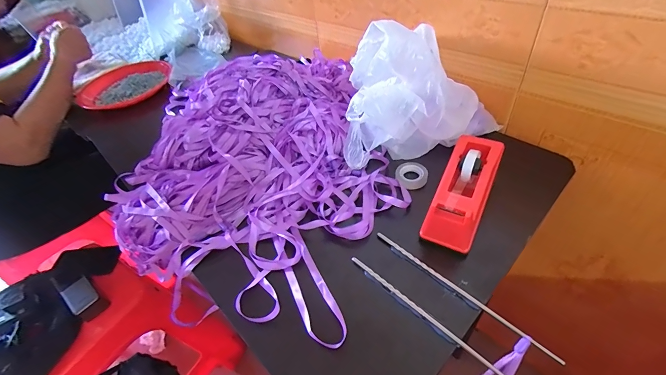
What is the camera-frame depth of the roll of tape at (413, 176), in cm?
49.1
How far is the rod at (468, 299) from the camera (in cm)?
37.4
